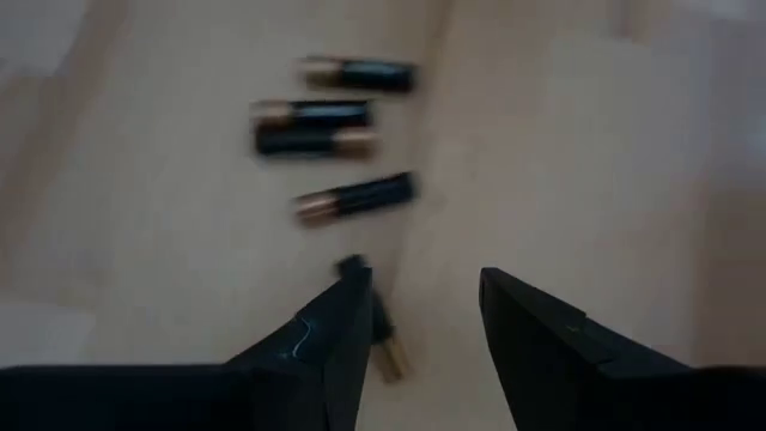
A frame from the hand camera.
Would you say the battery at x=385, y=347 is less than 0.06 m from the gripper's fingertips? True or false?

true

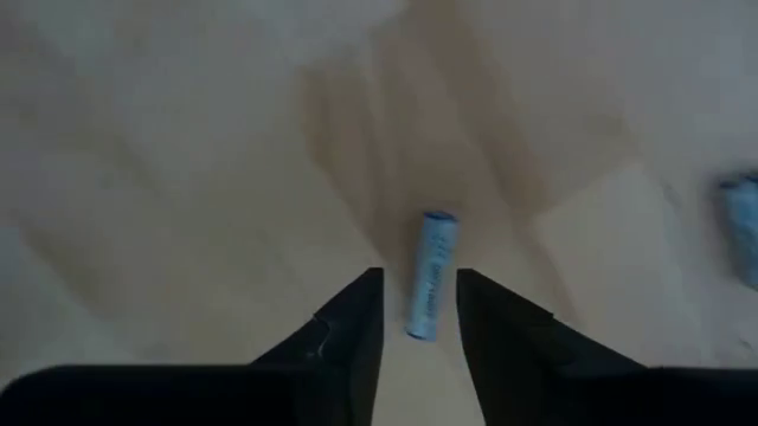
Would you say the pale silvery-blue battery is less than 0.036 m from the gripper's fingertips? True or false?

true

